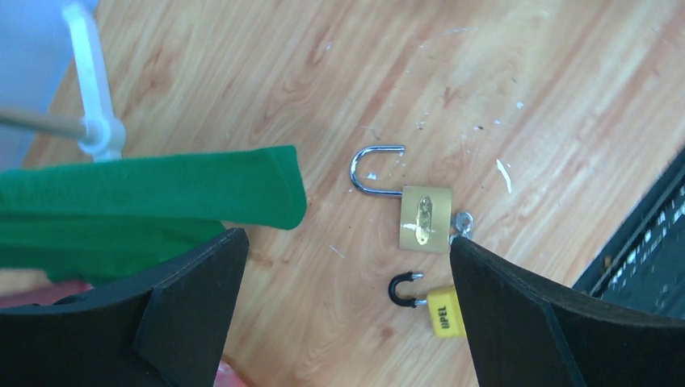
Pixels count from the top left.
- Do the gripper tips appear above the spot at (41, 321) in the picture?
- Yes
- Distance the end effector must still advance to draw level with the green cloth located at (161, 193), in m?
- 0.028 m
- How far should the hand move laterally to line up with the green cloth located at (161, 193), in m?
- Left by 0.092 m
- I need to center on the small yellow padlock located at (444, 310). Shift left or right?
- Right
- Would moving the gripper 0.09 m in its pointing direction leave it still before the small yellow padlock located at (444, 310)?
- No
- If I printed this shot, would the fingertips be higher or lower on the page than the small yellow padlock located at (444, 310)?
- Higher
